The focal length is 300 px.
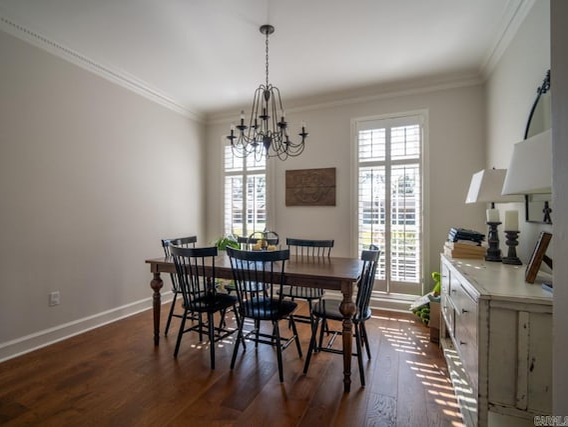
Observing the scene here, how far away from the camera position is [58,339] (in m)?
2.76

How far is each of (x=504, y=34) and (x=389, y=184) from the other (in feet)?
5.78

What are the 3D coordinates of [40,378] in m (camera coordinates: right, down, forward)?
(-1.81, 1.22, 2.14)

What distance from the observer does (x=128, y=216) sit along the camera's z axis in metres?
3.53

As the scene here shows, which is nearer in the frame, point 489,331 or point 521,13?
point 489,331

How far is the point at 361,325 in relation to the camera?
8.12ft

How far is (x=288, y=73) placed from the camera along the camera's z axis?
3483mm

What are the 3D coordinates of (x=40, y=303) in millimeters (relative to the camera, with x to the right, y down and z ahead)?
(-2237, 824, 2640)

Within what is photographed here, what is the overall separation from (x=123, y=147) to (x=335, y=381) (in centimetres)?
330

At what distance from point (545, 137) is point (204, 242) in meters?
4.39

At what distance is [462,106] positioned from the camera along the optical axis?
11.8 feet

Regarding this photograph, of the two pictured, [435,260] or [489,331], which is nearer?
[489,331]

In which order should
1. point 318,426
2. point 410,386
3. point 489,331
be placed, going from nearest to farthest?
point 489,331, point 318,426, point 410,386

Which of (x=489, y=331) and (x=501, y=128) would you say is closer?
(x=489, y=331)

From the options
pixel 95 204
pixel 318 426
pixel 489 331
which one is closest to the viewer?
pixel 489 331

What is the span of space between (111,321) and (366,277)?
2.85m

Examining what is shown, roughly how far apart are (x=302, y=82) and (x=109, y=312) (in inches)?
139

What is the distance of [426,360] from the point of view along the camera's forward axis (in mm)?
2548

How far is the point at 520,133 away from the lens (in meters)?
2.45

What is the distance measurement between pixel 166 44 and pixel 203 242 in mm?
2947

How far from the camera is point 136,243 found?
11.9 ft

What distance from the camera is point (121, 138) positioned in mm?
3449

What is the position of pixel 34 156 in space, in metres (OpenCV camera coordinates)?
(-2.26, -0.51, 2.60)
